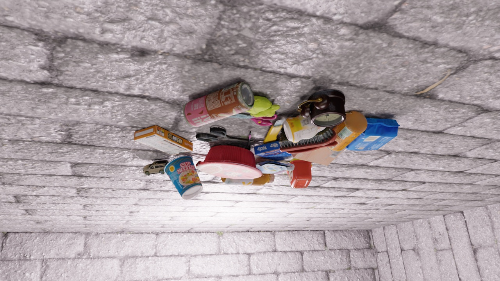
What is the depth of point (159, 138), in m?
0.942
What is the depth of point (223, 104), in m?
0.708
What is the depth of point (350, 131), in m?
0.888
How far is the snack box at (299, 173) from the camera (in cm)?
120.5
